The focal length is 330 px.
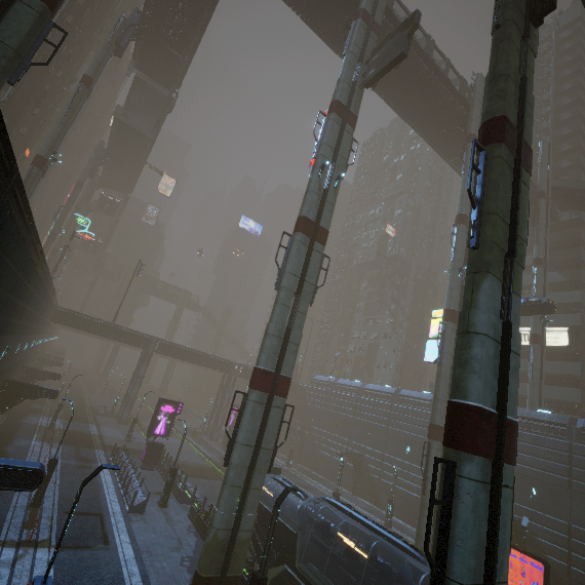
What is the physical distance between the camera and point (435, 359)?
27098 millimetres

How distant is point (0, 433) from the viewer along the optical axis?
2670cm

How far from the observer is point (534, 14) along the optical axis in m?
12.0

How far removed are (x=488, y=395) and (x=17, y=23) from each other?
20.3 metres

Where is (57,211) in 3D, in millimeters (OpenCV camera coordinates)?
(-35385, -12102, 48066)

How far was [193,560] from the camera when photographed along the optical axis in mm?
17019

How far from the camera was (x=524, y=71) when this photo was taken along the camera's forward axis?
11882 millimetres

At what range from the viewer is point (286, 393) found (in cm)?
1718

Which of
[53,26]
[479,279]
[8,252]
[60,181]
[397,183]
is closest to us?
[479,279]

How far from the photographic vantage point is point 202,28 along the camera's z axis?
33.6 metres

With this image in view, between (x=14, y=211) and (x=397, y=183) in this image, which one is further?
(x=397, y=183)

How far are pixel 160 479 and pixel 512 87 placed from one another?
109ft

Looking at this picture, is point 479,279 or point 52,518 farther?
point 52,518

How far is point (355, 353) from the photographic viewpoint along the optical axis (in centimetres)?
7112

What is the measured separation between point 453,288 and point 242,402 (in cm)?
2020

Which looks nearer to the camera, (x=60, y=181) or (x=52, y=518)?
(x=52, y=518)

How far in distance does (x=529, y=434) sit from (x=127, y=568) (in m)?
32.9

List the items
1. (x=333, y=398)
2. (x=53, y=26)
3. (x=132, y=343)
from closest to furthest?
(x=53, y=26) → (x=132, y=343) → (x=333, y=398)

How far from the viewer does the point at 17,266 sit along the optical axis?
484 inches

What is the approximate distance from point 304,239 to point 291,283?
2.79 m

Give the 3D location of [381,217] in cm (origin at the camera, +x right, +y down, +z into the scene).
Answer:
(2043, -1741, 7700)

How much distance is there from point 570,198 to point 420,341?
112 ft

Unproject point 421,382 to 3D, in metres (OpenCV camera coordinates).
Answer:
(25.43, 17.86, 66.24)
